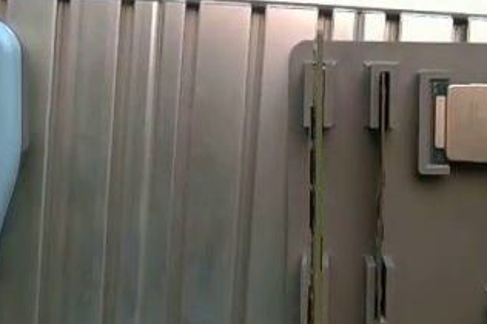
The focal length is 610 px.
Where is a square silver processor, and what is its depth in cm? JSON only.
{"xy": [481, 130], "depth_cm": 33.7}
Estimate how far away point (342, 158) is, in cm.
35.5
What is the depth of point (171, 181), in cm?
36.6
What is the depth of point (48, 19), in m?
0.37
